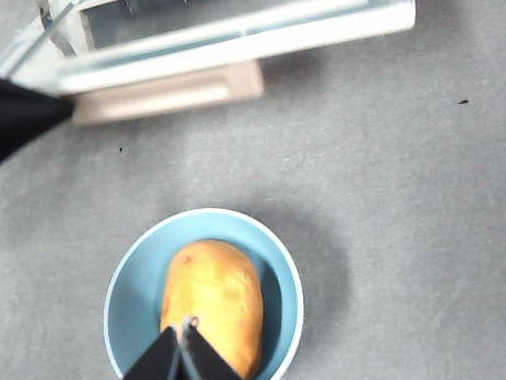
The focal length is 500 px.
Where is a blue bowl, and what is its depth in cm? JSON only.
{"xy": [131, 308], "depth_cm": 32.0}
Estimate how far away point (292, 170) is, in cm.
34.7
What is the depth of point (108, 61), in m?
0.310
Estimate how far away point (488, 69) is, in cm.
31.7
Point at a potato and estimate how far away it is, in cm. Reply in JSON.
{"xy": [211, 299], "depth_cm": 27.2}
